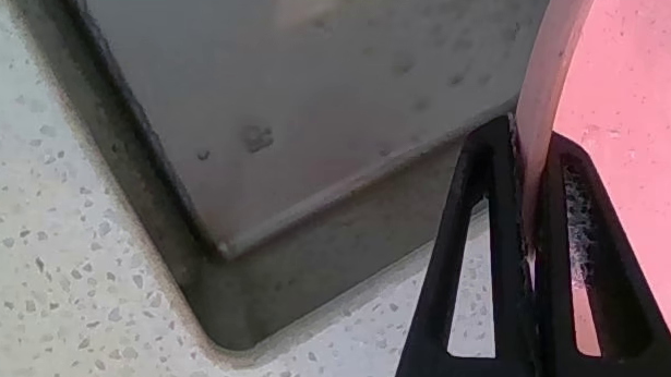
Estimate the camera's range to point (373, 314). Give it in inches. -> Point (373, 314) sits about 11.1 in away.
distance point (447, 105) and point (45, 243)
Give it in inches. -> I'd say 12.6 in.
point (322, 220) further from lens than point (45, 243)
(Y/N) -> Y
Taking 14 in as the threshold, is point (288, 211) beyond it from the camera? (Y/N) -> Y
